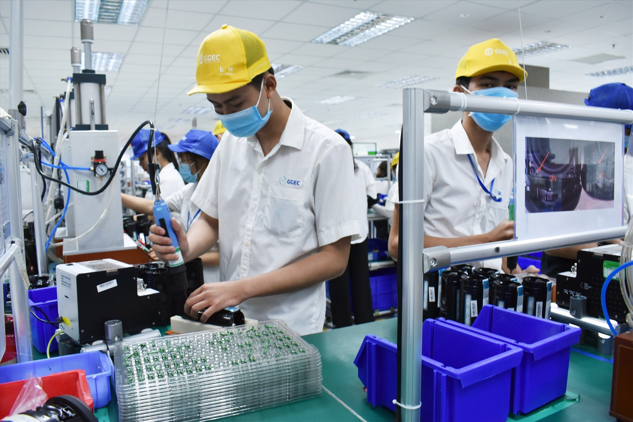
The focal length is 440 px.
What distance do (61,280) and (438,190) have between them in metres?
1.25

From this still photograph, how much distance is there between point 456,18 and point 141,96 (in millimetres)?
6226

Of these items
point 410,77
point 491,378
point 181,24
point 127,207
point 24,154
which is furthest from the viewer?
point 410,77

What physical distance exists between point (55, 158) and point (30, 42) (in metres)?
4.63

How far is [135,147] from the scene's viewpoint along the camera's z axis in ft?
10.2

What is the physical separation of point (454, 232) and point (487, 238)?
11.4 inches

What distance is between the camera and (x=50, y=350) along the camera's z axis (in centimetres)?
120

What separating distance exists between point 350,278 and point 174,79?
5.59m

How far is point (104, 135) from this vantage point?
5.56ft

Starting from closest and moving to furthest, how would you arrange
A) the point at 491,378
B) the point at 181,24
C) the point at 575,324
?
the point at 491,378, the point at 575,324, the point at 181,24

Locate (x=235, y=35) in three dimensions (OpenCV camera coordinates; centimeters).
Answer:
(-23, -49, 123)

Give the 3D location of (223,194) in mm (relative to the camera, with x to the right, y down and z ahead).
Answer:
(-322, -58, 1522)

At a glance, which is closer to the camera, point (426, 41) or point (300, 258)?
point (300, 258)

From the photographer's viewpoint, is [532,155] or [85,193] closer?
[532,155]

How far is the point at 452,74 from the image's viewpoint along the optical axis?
7.75 meters

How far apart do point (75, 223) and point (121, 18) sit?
395cm

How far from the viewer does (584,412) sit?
84 cm

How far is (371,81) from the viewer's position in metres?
8.30

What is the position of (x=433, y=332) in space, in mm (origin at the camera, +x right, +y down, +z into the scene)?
(251, 261, 945)

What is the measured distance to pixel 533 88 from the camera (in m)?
5.26

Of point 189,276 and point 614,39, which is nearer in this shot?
point 189,276

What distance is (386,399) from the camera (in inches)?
33.3

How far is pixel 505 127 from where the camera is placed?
14.4 feet
